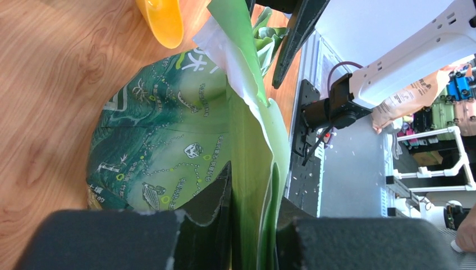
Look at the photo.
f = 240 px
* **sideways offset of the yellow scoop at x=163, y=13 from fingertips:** left: 112 mm
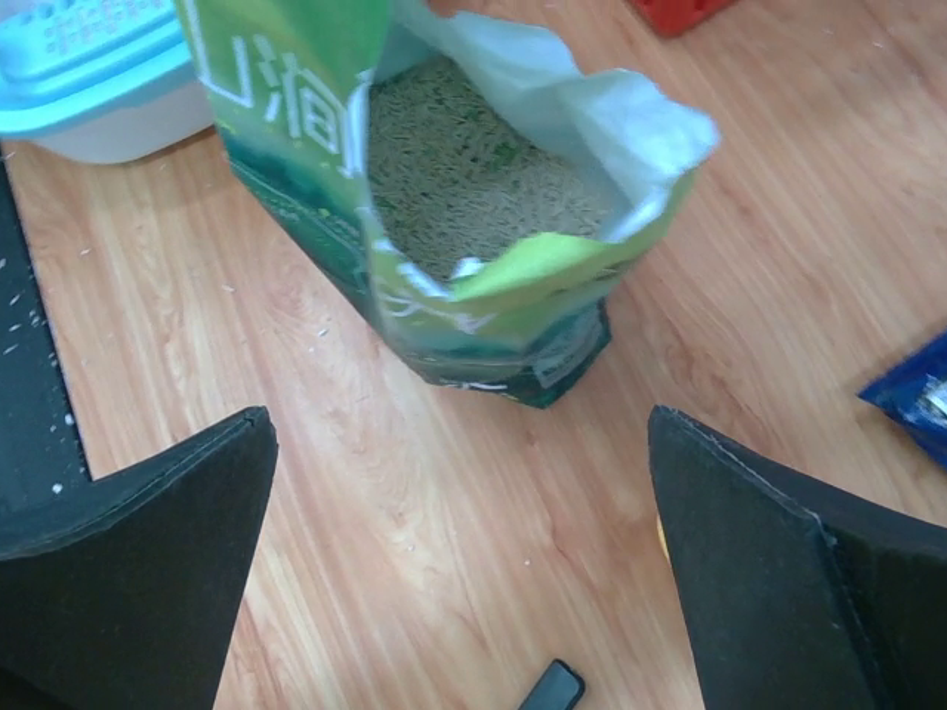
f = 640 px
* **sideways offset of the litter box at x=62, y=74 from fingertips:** left: 219 mm
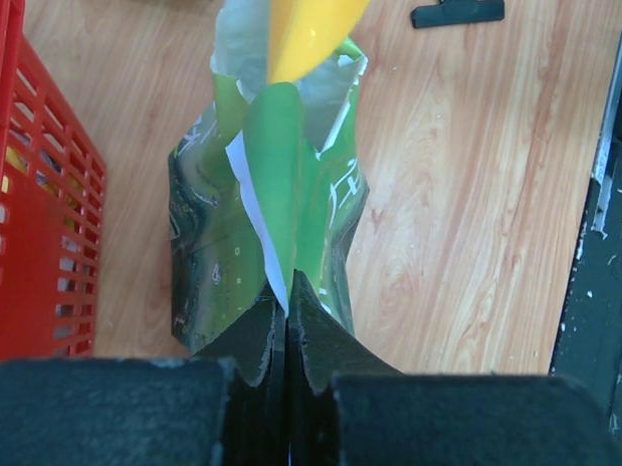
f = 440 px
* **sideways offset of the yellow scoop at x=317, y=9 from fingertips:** right: 11 mm
